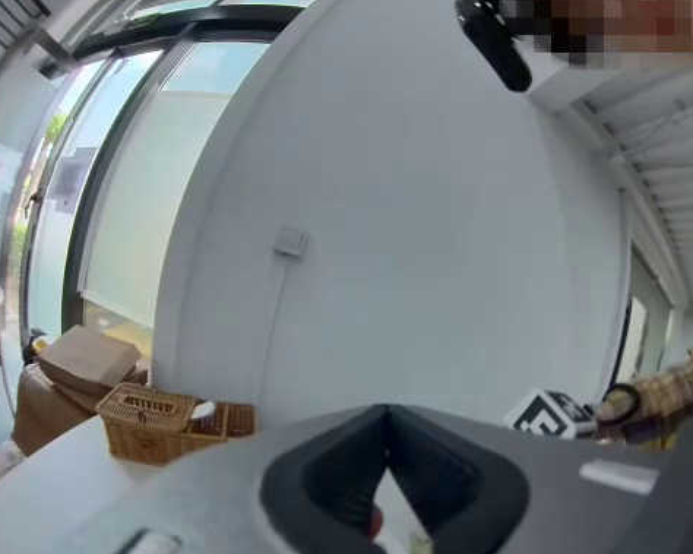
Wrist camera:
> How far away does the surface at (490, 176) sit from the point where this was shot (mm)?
710 millimetres from the camera.
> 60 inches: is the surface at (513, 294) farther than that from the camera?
No.
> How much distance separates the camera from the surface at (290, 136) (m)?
Maybe 0.653 metres.
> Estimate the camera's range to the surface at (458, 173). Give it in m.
Depth: 0.697 metres.
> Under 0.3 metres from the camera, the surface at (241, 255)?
No.
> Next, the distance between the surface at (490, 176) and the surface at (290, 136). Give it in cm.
Roughly 73.1 centimetres.
